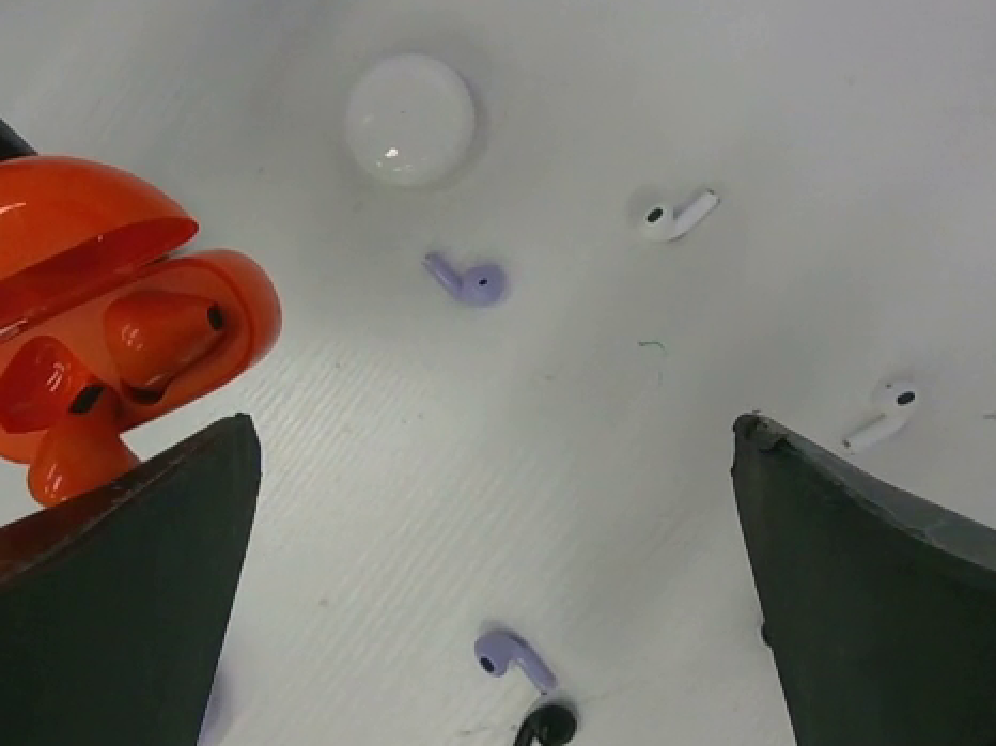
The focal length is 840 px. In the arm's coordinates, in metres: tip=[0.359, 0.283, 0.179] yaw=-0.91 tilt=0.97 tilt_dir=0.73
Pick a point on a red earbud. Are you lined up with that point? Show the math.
Red earbud: at (159, 334)
Where the gripper would land if lowered straight down: (542, 416)
Error right in the image ≈ -0.042 m
Error up in the image ≈ 0.014 m
Image right, in the arm's axes = (cos(yaw), sin(yaw)) = (cos(-0.91), sin(-0.91)) = (0.614, -0.790)
Image up, in the arm's axes = (-sin(yaw), cos(yaw)) = (0.790, 0.614)
Move = error right · image right + error up · image up = -0.042 · (0.614, -0.790) + 0.014 · (0.790, 0.614) = (-0.015, 0.042) m
Goal = tip + move = (0.359, 0.283) + (-0.015, 0.042) = (0.344, 0.325) m
Distance to move = √((-0.015)² + 0.042²) = 0.045 m
Lined up (within 0.02 m)? 0.045 ≥ 0.02, so no
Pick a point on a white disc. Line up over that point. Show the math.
White disc: at (411, 112)
Where the gripper would land if lowered straight down: (542, 416)
Error right in the image ≈ -0.048 m
Error up in the image ≈ 0.114 m
Image right, in the arm's axes = (cos(yaw), sin(yaw)) = (cos(-0.91), sin(-0.91)) = (0.614, -0.790)
Image up, in the arm's axes = (-sin(yaw), cos(yaw)) = (0.790, 0.614)
Move = error right · image right + error up · image up = -0.048 · (0.614, -0.790) + 0.114 · (0.790, 0.614) = (0.061, 0.108) m
Goal = tip + move = (0.359, 0.283) + (0.061, 0.108) = (0.420, 0.391) m
Distance to move = √(0.061² + 0.108²) = 0.124 m
Lined up before the move (within 0.02 m)? 0.124 ≥ 0.02, so no
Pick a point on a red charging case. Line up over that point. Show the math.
Red charging case: at (41, 240)
Where the gripper would land if lowered straight down: (542, 416)
Error right in the image ≈ -0.052 m
Error up in the image ≈ 0.026 m
Image right, in the arm's axes = (cos(yaw), sin(yaw)) = (cos(-0.91), sin(-0.91)) = (0.614, -0.790)
Image up, in the arm's axes = (-sin(yaw), cos(yaw)) = (0.790, 0.614)
Move = error right · image right + error up · image up = -0.052 · (0.614, -0.790) + 0.026 · (0.790, 0.614) = (-0.011, 0.057) m
Goal = tip + move = (0.359, 0.283) + (-0.011, 0.057) = (0.348, 0.340) m
Distance to move = √((-0.011)² + 0.057²) = 0.058 m
Lined up before the move (within 0.02 m)? 0.058 ≥ 0.02, so no
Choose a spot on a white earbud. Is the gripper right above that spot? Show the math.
White earbud: at (896, 398)
Where the gripper would land if lowered straight down: (542, 416)
Error right in the image ≈ 0.128 m
Error up in the image ≈ 0.005 m
Image right, in the arm's axes = (cos(yaw), sin(yaw)) = (cos(-0.91), sin(-0.91)) = (0.614, -0.790)
Image up, in the arm's axes = (-sin(yaw), cos(yaw)) = (0.790, 0.614)
Move = error right · image right + error up · image up = 0.128 · (0.614, -0.790) + 0.005 · (0.790, 0.614) = (0.083, -0.098) m
Goal = tip + move = (0.359, 0.283) + (0.083, -0.098) = (0.442, 0.185) m
Distance to move = √(0.083² + (-0.098)²) = 0.128 m
Lined up (within 0.02 m)? 0.128 ≥ 0.02, so no
